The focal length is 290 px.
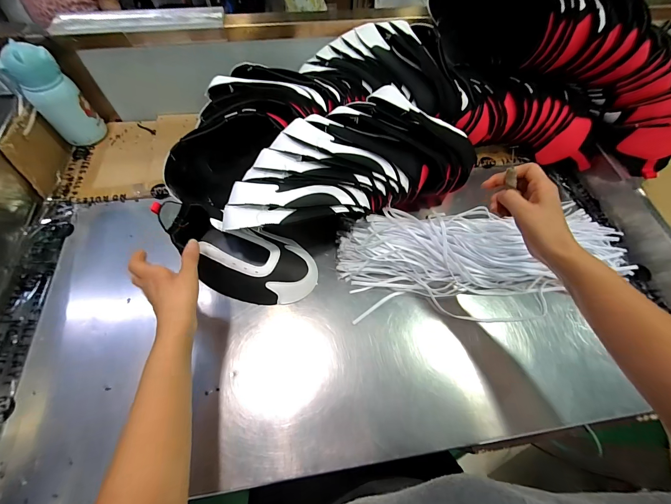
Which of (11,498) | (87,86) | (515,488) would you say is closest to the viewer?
(515,488)

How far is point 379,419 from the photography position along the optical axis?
0.42m

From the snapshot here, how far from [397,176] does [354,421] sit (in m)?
0.38

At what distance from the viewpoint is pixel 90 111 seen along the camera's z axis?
594 millimetres

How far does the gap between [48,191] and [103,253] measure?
0.650 ft

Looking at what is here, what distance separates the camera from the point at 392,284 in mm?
500

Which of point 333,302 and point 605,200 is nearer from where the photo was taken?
point 333,302

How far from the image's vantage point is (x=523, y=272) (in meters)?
0.50

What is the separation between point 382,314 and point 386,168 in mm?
239

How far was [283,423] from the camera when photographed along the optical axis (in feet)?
1.35

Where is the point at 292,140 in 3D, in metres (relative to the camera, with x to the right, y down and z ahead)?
(-0.067, -0.175, 0.452)

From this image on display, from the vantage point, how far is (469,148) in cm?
53.2

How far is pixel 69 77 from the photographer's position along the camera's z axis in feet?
1.84

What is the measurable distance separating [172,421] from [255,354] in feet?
0.50

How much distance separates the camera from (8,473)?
37.6cm

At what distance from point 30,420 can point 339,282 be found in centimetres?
48.3

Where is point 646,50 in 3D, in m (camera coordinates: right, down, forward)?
(0.542, -0.351, 0.503)

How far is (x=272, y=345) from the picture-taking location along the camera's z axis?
460 mm

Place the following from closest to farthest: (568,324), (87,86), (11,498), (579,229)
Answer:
(11,498), (568,324), (579,229), (87,86)

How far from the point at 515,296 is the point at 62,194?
0.87m

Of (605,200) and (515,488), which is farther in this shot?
(605,200)

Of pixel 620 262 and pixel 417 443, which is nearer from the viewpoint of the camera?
pixel 417 443

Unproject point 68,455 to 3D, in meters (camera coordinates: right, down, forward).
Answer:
(-0.352, 0.267, 0.380)
